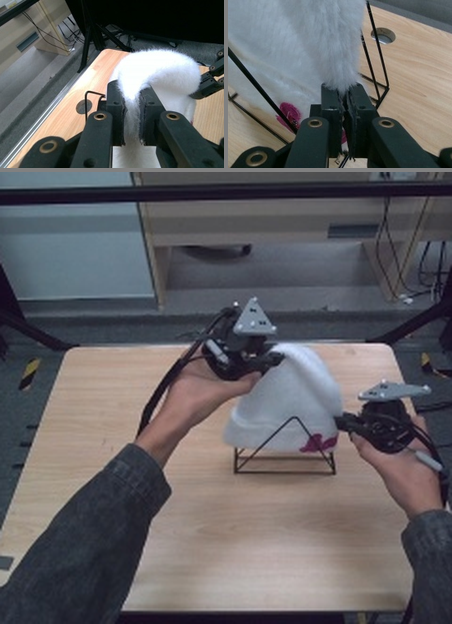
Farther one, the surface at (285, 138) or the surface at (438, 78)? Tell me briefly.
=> Probably the surface at (438, 78).
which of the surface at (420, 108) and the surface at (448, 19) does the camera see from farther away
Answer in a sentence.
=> My answer is the surface at (448, 19).
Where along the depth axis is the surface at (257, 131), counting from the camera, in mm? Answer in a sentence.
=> I'd estimate 233 mm.
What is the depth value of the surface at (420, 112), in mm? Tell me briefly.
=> Depth: 271 mm.
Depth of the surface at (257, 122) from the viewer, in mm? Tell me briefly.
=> 240 mm.
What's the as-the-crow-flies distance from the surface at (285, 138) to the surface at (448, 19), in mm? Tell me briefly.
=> Straight line: 1612 mm.
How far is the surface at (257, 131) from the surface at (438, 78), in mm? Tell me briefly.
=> Approximately 296 mm.
